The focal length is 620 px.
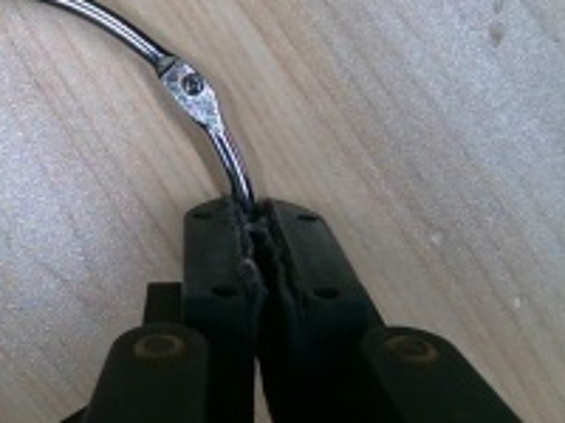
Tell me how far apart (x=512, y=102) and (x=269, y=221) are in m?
0.05

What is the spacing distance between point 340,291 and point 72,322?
67mm

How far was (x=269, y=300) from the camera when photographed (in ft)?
0.29

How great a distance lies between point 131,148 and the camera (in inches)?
4.56

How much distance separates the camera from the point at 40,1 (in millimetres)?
102

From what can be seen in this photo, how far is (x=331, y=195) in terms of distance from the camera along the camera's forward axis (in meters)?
0.12

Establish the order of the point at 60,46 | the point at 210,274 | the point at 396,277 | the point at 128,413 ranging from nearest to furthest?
the point at 128,413 < the point at 210,274 < the point at 60,46 < the point at 396,277

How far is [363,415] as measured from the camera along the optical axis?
7.3 cm

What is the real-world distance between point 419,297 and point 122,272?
0.201ft

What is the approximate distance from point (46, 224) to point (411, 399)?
0.08m

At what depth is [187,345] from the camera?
7.3 cm

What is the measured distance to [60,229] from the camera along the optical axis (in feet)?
0.38

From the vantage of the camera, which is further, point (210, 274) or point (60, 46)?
point (60, 46)

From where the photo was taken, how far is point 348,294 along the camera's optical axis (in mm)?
80

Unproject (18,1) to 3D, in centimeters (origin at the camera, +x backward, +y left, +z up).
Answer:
(-10.6, 4.8, 3.8)

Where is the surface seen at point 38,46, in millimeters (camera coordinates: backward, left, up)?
(-108, 45, 30)

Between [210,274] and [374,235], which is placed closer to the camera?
[210,274]

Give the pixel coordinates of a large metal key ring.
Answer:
[24,1]
